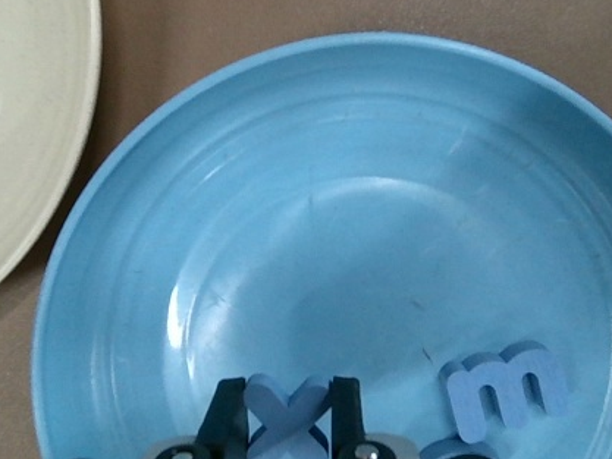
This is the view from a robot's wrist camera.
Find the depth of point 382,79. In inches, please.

6 in.

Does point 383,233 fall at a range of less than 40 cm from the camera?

Yes.

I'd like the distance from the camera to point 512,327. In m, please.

0.18 m.

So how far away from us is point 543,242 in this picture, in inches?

7 in.

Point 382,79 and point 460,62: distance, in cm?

2 cm.

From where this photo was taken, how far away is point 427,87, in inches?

6 in.

